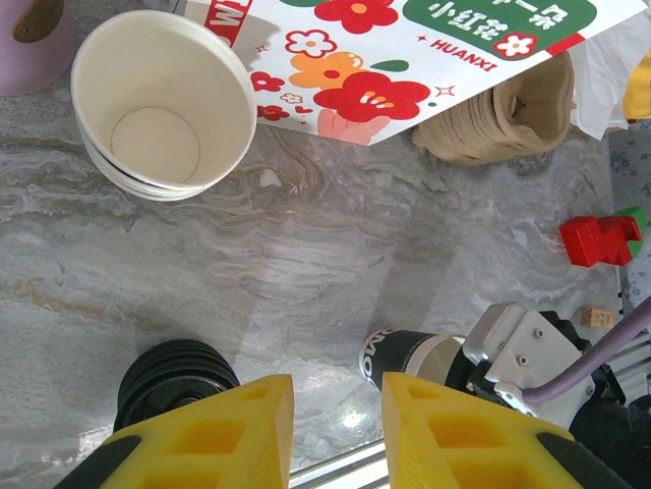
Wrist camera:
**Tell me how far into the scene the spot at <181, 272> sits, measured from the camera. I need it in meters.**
It's roughly 0.35 meters from the lens.

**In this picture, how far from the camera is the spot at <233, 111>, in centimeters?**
Looks like 24 centimeters.

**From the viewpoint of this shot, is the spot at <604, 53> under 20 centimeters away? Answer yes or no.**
no

